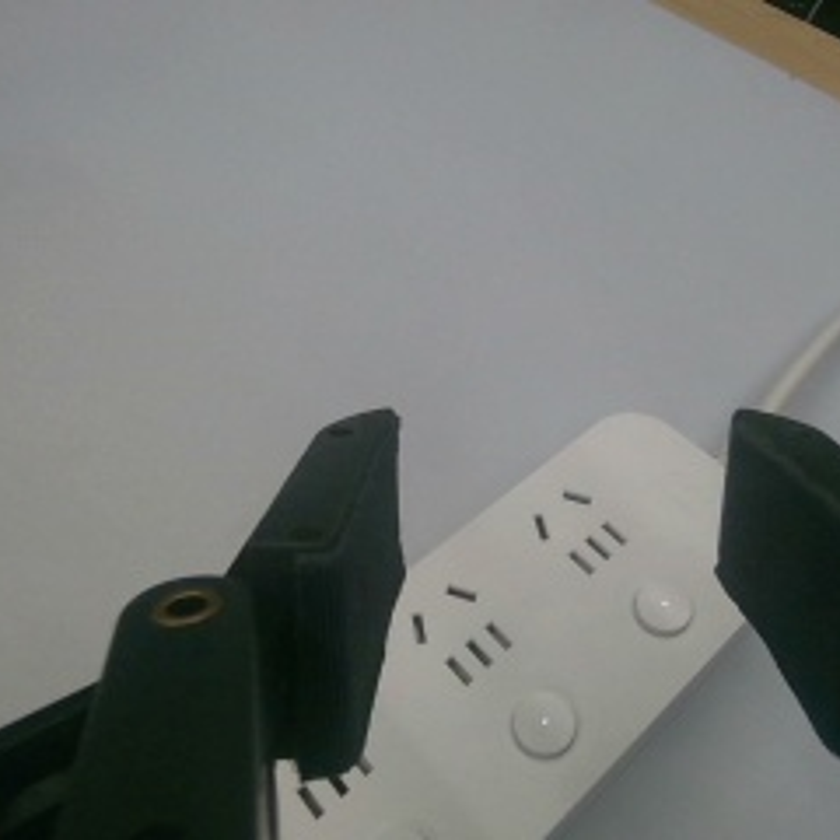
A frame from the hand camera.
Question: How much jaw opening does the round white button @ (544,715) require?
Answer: 0.014m

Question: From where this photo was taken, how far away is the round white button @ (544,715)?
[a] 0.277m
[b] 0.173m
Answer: b

